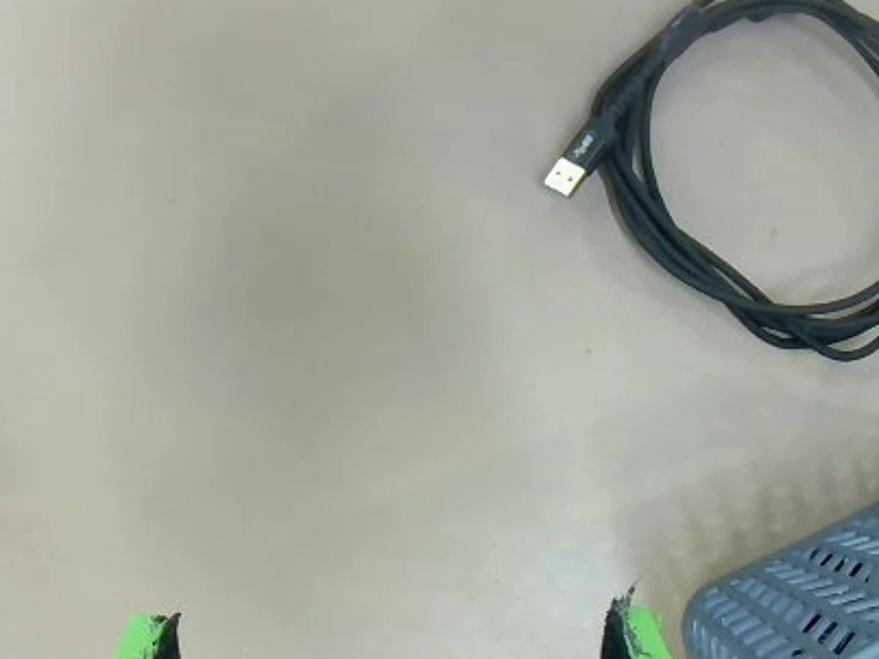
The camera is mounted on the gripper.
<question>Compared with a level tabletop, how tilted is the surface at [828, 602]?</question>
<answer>85 deg</answer>
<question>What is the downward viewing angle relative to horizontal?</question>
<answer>86 deg</answer>
